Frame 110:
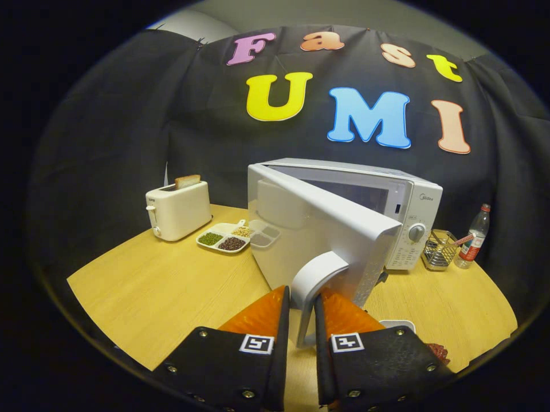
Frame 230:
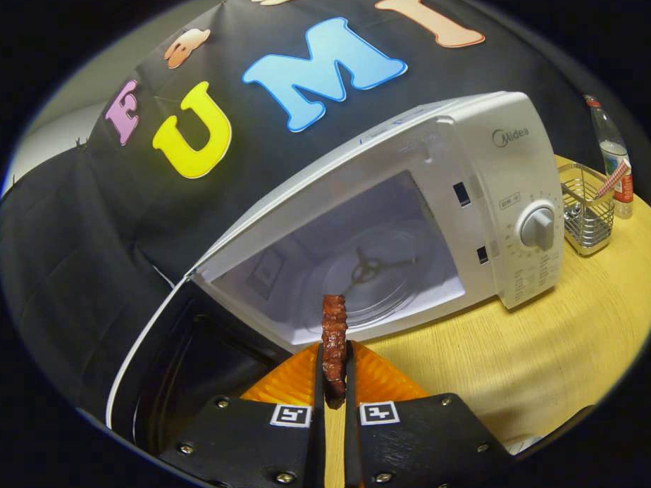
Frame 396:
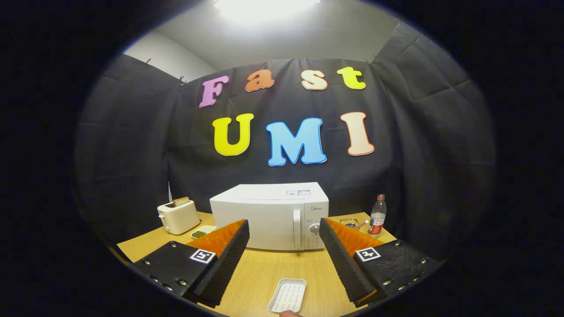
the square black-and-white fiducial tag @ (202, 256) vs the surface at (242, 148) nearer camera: square black-and-white fiducial tag @ (202, 256)
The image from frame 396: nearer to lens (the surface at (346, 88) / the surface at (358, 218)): surface at (358, 218)
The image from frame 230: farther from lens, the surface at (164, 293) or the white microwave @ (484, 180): surface at (164, 293)
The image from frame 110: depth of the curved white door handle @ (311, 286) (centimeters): 11.2
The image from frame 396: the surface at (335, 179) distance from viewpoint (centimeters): 76.3
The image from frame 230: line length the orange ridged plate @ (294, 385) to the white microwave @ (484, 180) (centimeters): 17.3
